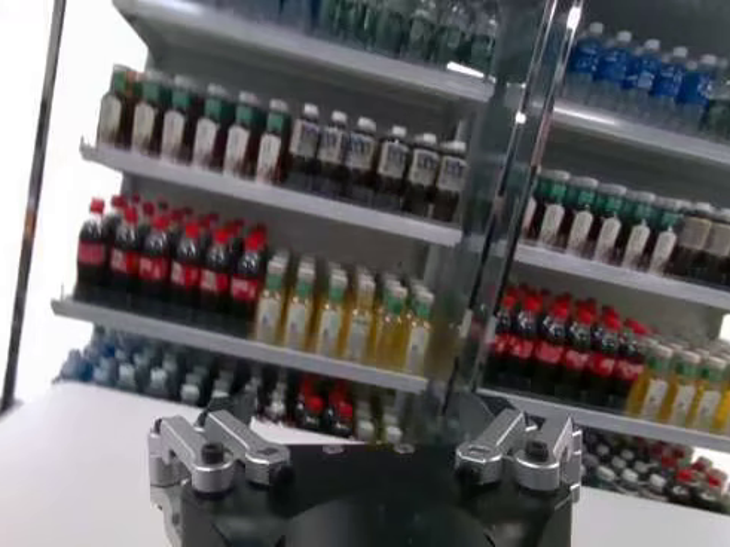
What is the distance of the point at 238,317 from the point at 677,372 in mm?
1098

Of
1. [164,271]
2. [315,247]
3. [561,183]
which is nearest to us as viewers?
[164,271]

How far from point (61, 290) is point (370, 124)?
2.687 feet

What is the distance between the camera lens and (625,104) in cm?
120.6

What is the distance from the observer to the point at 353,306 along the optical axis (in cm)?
116.4

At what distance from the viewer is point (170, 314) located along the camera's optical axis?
3.645 feet

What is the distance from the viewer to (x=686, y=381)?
126.7 cm

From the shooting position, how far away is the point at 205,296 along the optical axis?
1110mm

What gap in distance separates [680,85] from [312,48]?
87.1cm

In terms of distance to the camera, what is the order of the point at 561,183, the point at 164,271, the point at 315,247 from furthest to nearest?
1. the point at 315,247
2. the point at 561,183
3. the point at 164,271

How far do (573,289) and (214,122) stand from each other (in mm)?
1134

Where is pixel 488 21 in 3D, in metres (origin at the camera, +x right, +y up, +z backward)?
(0.274, 0.565, -1.128)

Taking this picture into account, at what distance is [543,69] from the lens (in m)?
1.00

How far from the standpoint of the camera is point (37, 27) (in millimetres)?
1568

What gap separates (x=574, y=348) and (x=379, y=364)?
48.0 centimetres

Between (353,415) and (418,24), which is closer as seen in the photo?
(418,24)

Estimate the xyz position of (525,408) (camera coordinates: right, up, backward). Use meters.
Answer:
(0.383, -0.323, -1.201)

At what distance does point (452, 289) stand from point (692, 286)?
1.954 feet

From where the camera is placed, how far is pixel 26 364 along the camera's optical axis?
5.296 ft

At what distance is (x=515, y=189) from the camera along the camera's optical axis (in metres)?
1.05

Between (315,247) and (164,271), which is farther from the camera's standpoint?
(315,247)

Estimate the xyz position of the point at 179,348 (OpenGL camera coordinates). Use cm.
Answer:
(-50.8, -20.4, -129.8)

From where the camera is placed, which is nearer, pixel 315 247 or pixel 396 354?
pixel 396 354
